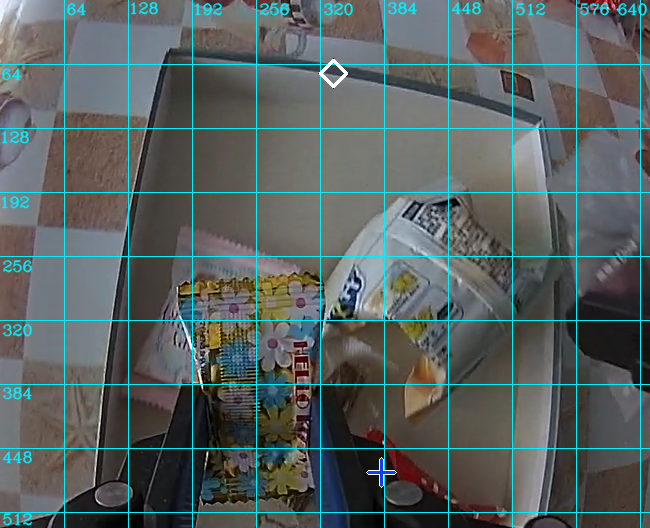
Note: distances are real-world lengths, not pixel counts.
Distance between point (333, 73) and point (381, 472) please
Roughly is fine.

20 cm.

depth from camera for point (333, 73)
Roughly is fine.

24 cm.

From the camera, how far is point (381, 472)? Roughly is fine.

9 cm.

